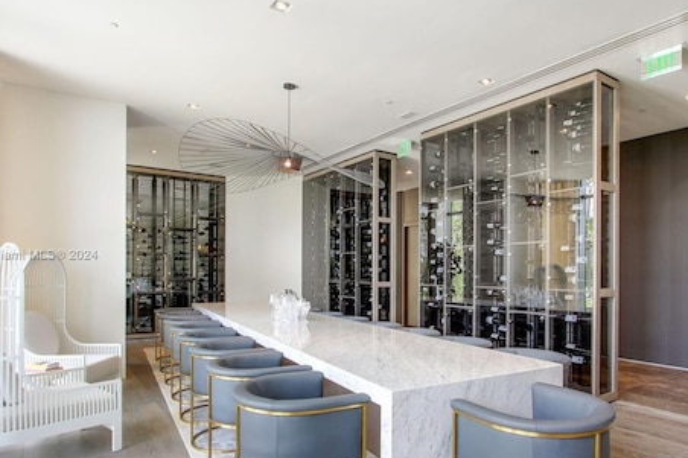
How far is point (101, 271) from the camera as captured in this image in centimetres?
631

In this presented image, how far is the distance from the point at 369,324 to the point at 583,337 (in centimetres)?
235

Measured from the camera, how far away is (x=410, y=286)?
34.0 feet

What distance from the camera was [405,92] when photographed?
19.2ft

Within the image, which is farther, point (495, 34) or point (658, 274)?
point (658, 274)

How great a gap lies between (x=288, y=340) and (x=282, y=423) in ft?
5.06

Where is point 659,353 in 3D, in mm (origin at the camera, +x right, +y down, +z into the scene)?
(4740, 1872, 6566)

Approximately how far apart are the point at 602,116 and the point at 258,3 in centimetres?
364

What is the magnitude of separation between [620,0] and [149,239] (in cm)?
949

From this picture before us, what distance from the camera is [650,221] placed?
685 cm

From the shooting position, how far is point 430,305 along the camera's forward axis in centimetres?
721

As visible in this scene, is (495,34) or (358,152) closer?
(495,34)

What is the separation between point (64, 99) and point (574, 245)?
6.42 metres

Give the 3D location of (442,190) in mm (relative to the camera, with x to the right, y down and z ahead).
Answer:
(1513, -569, 7125)

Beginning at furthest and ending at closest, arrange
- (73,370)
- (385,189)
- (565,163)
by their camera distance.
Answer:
(385,189), (565,163), (73,370)

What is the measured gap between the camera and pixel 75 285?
243 inches

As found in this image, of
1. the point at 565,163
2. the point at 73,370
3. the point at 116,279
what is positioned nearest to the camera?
the point at 73,370

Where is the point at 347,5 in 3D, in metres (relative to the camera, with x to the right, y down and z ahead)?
(0.05, -1.79, 3.92)

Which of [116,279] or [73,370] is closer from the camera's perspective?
[73,370]

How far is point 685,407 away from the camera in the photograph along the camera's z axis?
4.48 m

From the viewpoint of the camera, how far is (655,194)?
678 centimetres

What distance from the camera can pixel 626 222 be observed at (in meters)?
7.21

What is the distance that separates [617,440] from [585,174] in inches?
109
